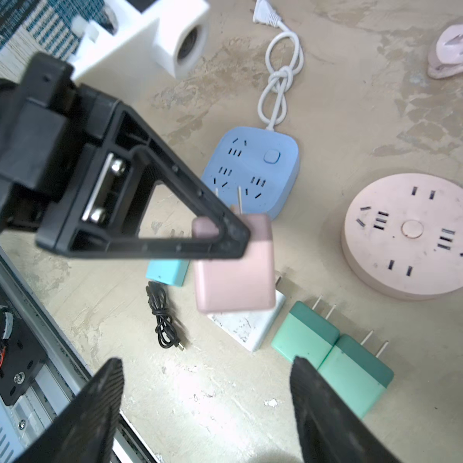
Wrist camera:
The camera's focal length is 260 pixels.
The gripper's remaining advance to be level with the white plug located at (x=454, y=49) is 241 millimeters.
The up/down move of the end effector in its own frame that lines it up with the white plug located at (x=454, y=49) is 120 millimeters up.
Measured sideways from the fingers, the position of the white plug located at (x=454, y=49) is 249 millimeters to the right.
